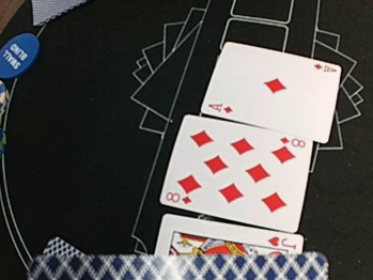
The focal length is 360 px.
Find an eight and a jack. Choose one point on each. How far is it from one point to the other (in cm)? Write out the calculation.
Eight: pixel (237, 165), depth ≈ 21.8 cm
Jack: pixel (225, 245), depth ≈ 20.6 cm
Offset in the image plane ≈ 4.8 cm
Depth offset = 21.8 − 20.6 = 1.2 cm
Distance = √(offset in the image plane² + depth offset²) = √(4.8² + 1.2²) = 4.9 cm
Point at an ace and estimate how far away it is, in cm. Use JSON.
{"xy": [276, 93], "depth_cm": 22.7}
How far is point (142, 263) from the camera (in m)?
0.063
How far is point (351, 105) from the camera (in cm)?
21.6
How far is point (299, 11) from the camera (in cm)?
24.4
